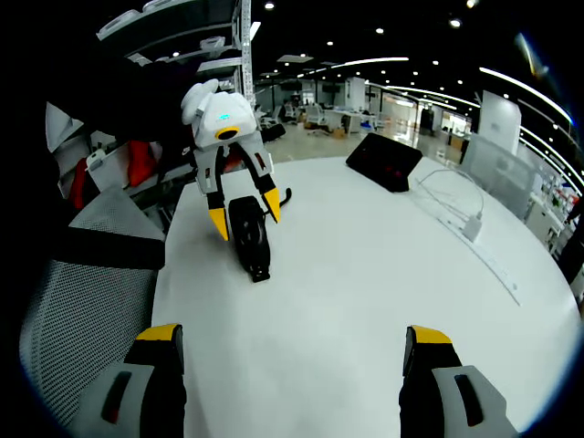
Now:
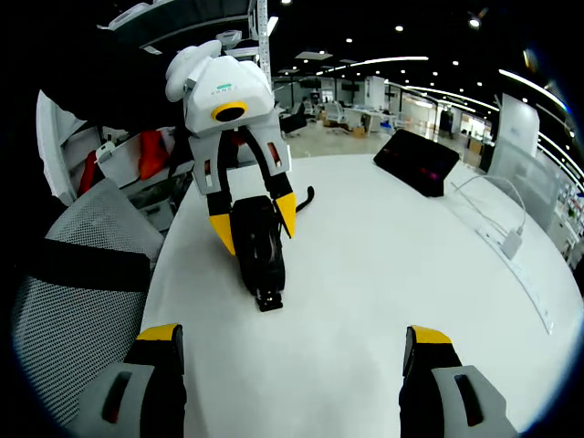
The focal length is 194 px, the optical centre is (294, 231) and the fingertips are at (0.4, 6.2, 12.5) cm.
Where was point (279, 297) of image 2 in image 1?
[267, 270]
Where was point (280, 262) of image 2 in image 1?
[266, 243]
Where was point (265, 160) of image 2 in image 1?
[254, 165]
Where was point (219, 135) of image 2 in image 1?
[217, 148]
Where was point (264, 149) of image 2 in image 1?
[252, 157]
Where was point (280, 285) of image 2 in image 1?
[267, 261]
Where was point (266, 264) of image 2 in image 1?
[256, 244]
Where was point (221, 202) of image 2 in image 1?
[217, 199]
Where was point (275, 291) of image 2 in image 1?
[263, 266]
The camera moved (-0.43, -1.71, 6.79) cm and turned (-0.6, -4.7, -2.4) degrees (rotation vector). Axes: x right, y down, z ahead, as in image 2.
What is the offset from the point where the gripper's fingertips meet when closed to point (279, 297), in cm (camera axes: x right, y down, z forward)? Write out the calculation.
Same point in image 1: (267, 270)
Lens distortion: too large to triangulate
Depth by eye ≈ 19.0 cm
Right of the camera ≈ -1.5 cm
Down from the camera ≈ 6.8 cm
Offset = (right, down, depth) − fingertips = (-1.5, 6.8, 19.0) − (0.4, 6.2, 12.5) = (-1.9, 0.6, 6.5) cm
Between the fingers? no
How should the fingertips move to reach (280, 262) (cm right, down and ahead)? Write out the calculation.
Same point in image 1: (266, 243)
Lens distortion: small
Corrected for the turn = (266, 243) rotated by (0.6, 4.7, 2.4) degrees = (282, 240)
Disparity in y = 240 − 262 = -22 px
Pixels from centre = 240 − 231 = 9 px
Depth = (focal length × move down − pixels from centre × move ahead) / disparity = (194 × (-1.71) − 9 × 6.79) / (-22) = (-331.74 − 61.11) / (-22) = -392.85 / (-22) = 17.9 cm
Right of the camera = (x − centre x) × depth / focal length = (280 − 294) × 17.9 / 194 = -1.3 cm
Down from the camera = (y − centre y) × depth / focal length = (262 − 231) × 17.9 / 194 = 2.9 cm
Offset = (right, down, depth) − fingertips = (-1.3, 2.9, 17.9) − (0.4, 6.2, 12.5) = (-1.7, -3.3, 5.4) cm
Between the fingers? no
